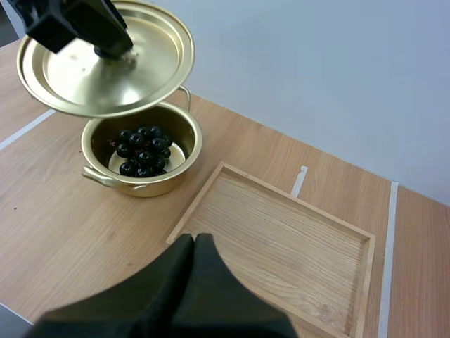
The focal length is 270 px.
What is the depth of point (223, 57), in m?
0.475
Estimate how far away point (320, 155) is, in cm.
51.1
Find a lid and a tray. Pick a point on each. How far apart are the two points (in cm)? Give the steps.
Lid: at (78, 74), depth ≈ 25.7 cm
Tray: at (281, 240), depth ≈ 38.8 cm
Offset across the image ≈ 29.1 cm
Depth offset = 38.8 - 25.7 = 13.1 cm
Straight-line distance = sqrt(offset across the image^2 + depth offset^2) = sqrt(29.1^2 + 13.1^2) = 31.9 cm
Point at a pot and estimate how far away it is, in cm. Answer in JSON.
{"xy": [144, 186], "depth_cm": 35.2}
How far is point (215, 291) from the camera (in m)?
0.066
